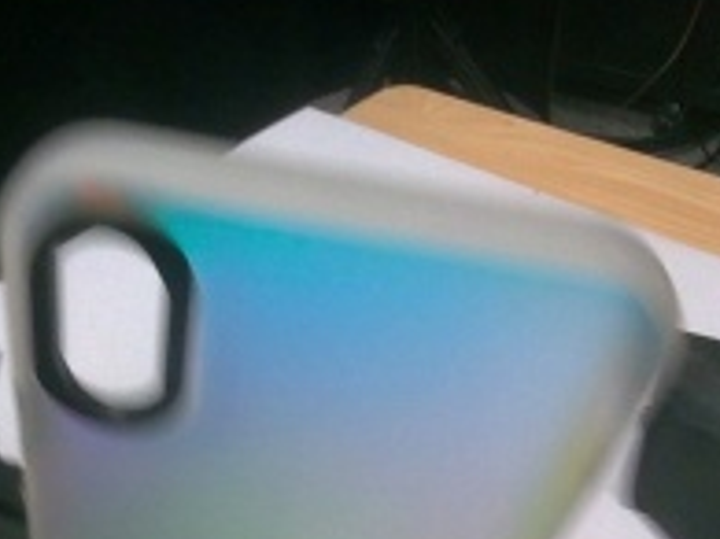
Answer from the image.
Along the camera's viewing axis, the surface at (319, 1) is 1.51m out.
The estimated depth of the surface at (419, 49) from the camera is 1.60m.
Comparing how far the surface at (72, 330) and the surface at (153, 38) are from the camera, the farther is the surface at (153, 38).
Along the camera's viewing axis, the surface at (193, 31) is 1.30m out.
